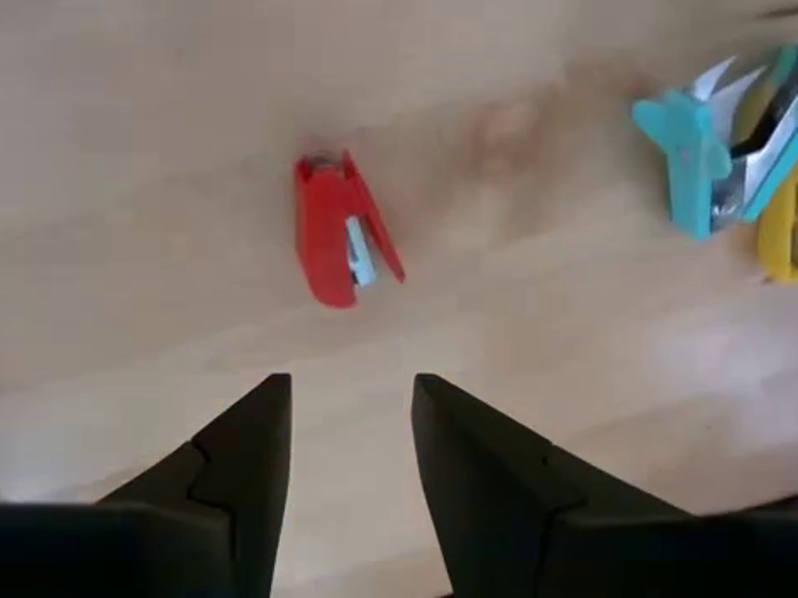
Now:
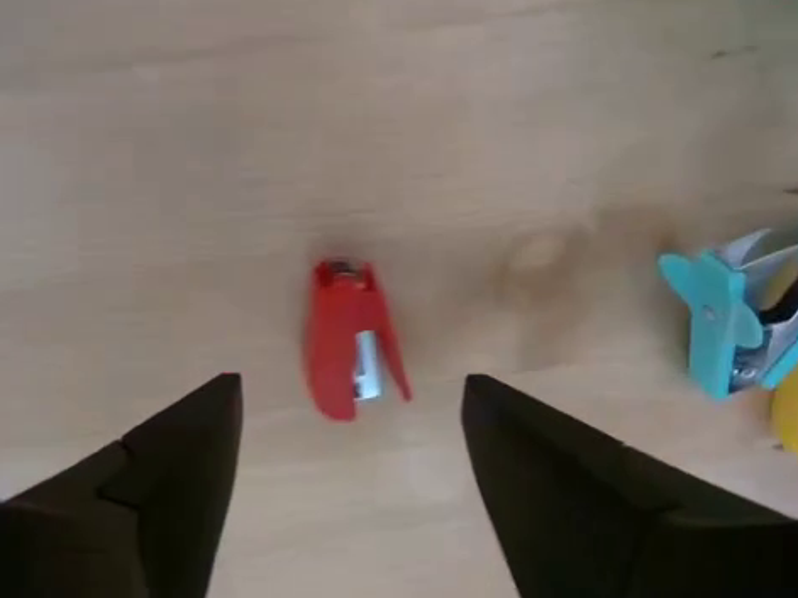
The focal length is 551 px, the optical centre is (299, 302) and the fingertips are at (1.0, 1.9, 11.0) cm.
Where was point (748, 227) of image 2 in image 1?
[717, 59]
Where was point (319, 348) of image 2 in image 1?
[311, 241]
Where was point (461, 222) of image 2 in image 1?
[431, 98]
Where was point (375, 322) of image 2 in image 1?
[360, 208]
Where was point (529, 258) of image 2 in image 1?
[503, 125]
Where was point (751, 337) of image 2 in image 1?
[721, 171]
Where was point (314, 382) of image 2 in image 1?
[311, 275]
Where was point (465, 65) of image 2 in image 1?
out of view
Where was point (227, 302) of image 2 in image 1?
[217, 211]
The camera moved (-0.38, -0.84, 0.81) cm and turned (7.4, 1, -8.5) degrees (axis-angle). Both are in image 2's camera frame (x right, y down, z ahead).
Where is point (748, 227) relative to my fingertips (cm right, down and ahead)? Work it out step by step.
Match in image 1: (717, 59)
Lens distortion: small
With the camera's turn undone = (717, 59) rotated by (-7.4, -1, 8.5) degrees = (711, 201)
Disparity in x = 711 - 748 = -37 px
Pixels from centre = 711 - 299 = 412 px
Depth = (focal length × move right - pixels from centre × move ahead) / disparity = (551 × (-0.38) - 412 × 0.81) / (-37) = (-209.38 - 333.72) / (-37) = -543.1 / (-37) = 14.7 cm
Right of the camera ≈ 12.2 cm
Down from the camera ≈ -2.0 cm
From the fingertips = (right, down, depth) - fingertips = (12.2, -2.0, 14.7) - (1.0, 1.9, 11.0) = (11.2, -3.9, 3.7) cm
Between the fingers? no
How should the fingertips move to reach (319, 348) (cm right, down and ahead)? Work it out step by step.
Match in image 1: (311, 241)
Lens distortion: small
With the camera's turn undone = (311, 241) rotated by (-7.4, -1, 8.5) degrees = (305, 314)
Disparity in y = 314 - 348 = -34 px
Pixels from centre = 314 - 302 = 12 px
Depth = (focal length × move down - pixels from centre × move ahead) / disparity = (551 × (-0.84) - 12 × 0.81) / (-34) = (-462.84 - 9.72) / (-34) = -472.56 / (-34) = 13.9 cm
Right of the camera = (x - centre x) × depth / focal length = (319 - 299) × 13.9 / 551 = 0.5 cm
Down from the camera = (y - centre y) × depth / focal length = (348 - 302) × 13.9 / 551 = 1.2 cm
From the fingertips = (right, down, depth) - fingertips = (0.5, 1.2, 13.9) - (1.0, 1.9, 11.0) = (-0.5, -0.7, 2.9) cm
Between the fingers? no
